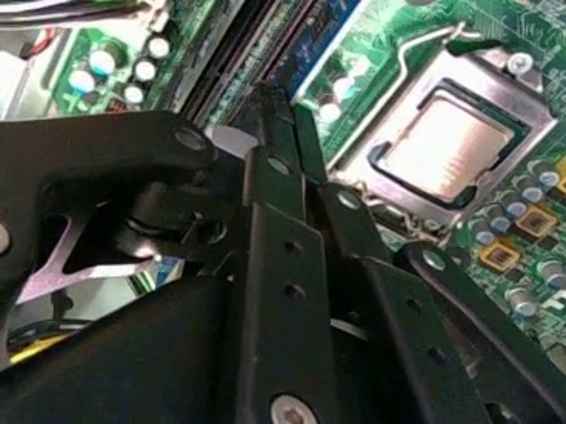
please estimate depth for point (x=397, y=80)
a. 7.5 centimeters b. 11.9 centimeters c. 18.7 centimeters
c
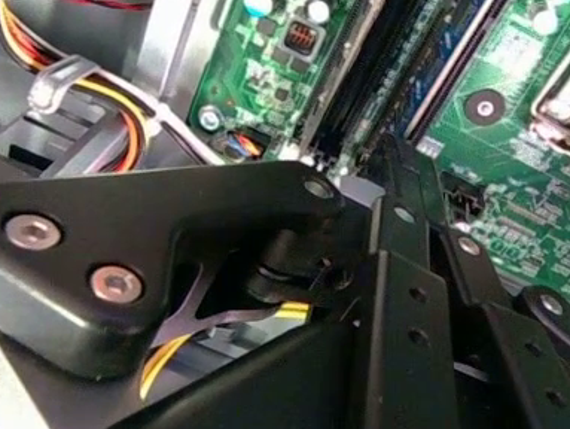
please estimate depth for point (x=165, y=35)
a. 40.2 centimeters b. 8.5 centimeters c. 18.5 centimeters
c
